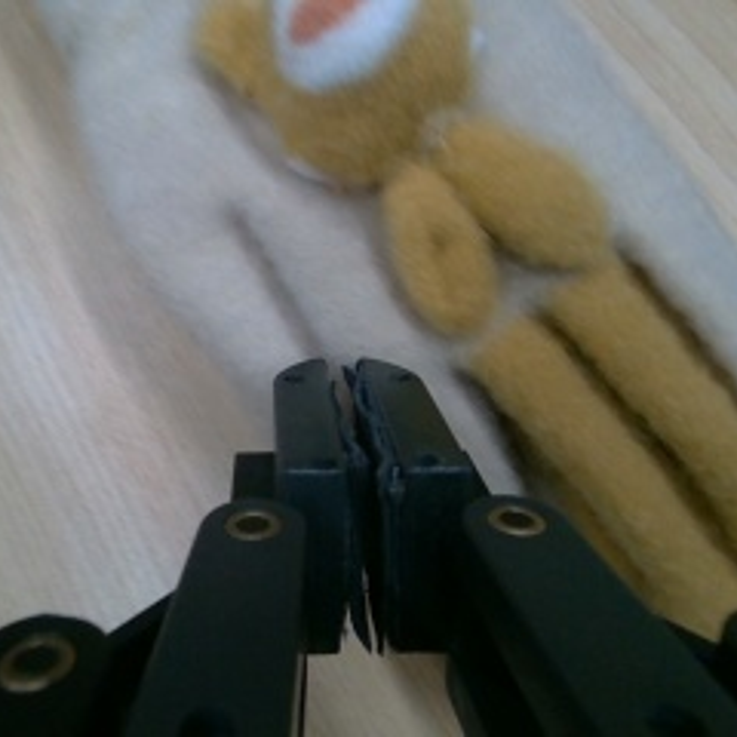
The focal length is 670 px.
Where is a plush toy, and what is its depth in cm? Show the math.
Position in the image: (732, 532)
Edges: (464, 358), (613, 235)
Size in pixels = √((613 − 464)² + (358 − 235)²) = 193 px
Physical size ≈ 2.6 cm
Depth = focal length × physical size / size in pixels = 670 × 2.6 / 193 = 9.0 cm
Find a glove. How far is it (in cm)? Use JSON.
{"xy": [265, 253], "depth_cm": 9.8}
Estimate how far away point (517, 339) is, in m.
0.091
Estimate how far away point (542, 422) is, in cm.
9.1
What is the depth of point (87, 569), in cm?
13.5
